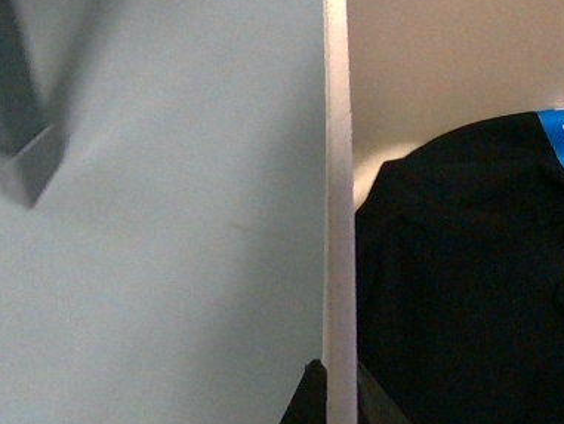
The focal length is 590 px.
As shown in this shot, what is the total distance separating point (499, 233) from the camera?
25.5 cm

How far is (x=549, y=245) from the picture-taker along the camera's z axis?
25.3 centimetres

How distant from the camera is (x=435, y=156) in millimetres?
269

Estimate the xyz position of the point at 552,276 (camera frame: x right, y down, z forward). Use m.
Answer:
(0.113, 0.027, 0.247)

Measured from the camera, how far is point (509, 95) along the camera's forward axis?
258 mm

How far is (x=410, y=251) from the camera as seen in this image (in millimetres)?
251

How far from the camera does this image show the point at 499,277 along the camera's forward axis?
246mm

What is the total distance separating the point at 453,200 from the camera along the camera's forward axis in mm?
260

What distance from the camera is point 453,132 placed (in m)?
0.272

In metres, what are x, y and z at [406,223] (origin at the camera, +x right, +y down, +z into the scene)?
(0.053, 0.005, 0.255)

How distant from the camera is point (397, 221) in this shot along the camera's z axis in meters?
0.255

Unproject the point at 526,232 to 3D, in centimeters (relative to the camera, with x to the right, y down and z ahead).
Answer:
(10.5, 0.9, 25.5)
